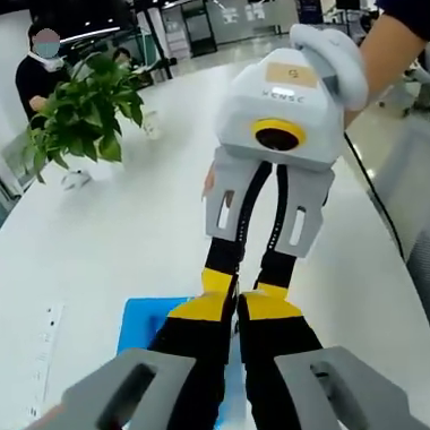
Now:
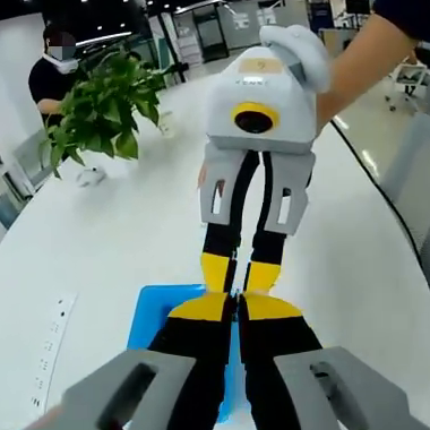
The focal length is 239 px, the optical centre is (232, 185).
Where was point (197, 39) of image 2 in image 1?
[185, 33]
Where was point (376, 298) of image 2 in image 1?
[365, 308]
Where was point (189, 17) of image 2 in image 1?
[177, 12]
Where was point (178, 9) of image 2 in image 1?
[166, 4]
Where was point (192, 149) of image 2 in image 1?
[179, 151]
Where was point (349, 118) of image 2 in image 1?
hidden
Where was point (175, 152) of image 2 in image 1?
[161, 153]
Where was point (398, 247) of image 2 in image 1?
[389, 254]
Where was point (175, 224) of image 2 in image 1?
[161, 230]
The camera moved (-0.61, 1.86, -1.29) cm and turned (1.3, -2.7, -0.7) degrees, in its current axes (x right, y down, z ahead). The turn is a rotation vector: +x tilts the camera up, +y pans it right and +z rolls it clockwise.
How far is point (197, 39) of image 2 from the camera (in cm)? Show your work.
Same point in image 1: (185, 33)
Lens distortion: too large to triangulate
Estimated depth ≈ 560.6 cm
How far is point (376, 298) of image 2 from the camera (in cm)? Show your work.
Same point in image 1: (365, 308)
Lens distortion: too large to triangulate
Estimated depth ≈ 23.8 cm
